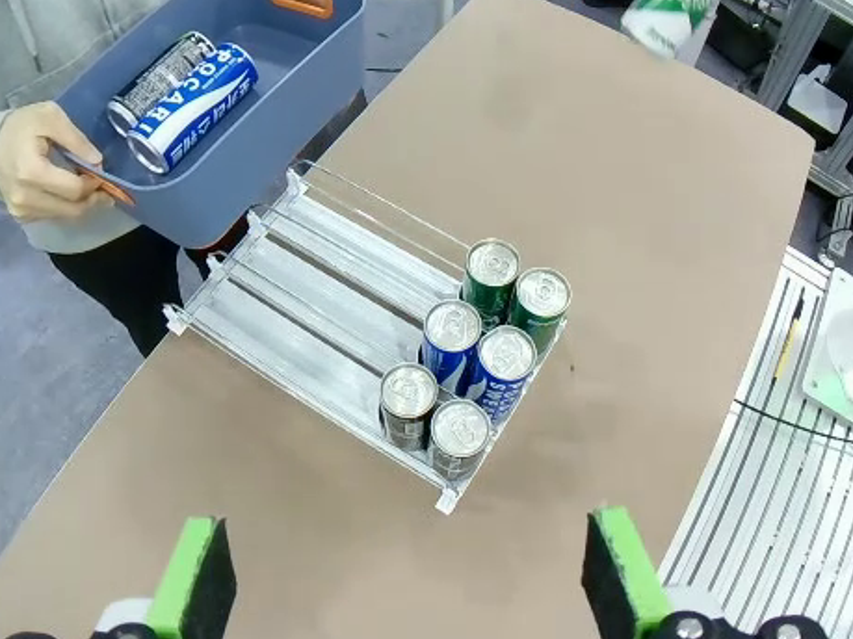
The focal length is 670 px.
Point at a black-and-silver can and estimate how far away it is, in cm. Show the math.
Position in the image: (409, 396)
Opposite edges: (380, 407), (433, 407)
Span in pixels = 433 - 380 = 53 px
Real span: about 4.7 cm
Distance from the camera = focal length * real span / span in pixels = 670 * 4.7 / 53 = 59.4 cm
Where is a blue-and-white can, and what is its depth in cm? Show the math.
Position in the image: (504, 368)
Opposite edges: (476, 361), (524, 385)
Span in pixels = sqrt((524 - 476)^2 + (385 - 361)^2) = 54 px
Real span: about 4.7 cm
Distance from the camera = focal length * real span / span in pixels = 670 * 4.7 / 54 = 58.3 cm
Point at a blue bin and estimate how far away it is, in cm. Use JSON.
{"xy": [298, 28], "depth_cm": 64.5}
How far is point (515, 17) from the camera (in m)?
0.989
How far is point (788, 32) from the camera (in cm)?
157.8
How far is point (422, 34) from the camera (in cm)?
226.5
